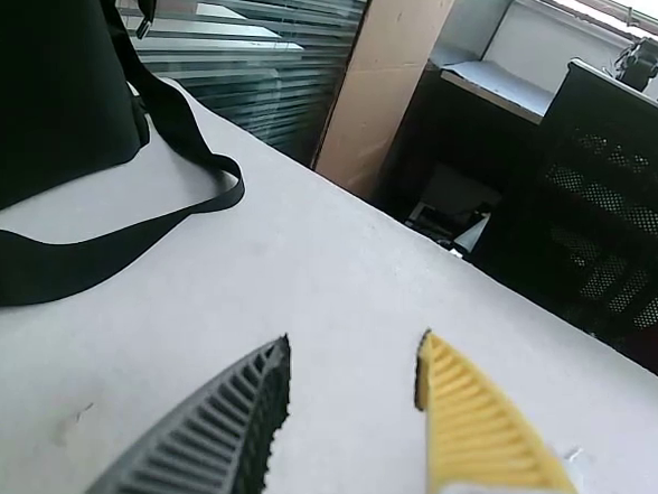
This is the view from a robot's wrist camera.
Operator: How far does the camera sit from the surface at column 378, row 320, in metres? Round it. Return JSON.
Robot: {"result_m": 0.36}
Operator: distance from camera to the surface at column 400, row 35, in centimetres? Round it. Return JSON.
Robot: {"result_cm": 107}
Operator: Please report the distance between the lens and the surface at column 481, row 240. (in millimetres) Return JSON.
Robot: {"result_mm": 676}
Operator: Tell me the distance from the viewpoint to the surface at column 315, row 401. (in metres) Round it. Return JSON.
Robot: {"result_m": 0.28}
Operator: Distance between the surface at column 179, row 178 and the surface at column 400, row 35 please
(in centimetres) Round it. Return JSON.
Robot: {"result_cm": 80}
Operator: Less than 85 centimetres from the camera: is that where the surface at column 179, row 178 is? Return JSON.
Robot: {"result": true}
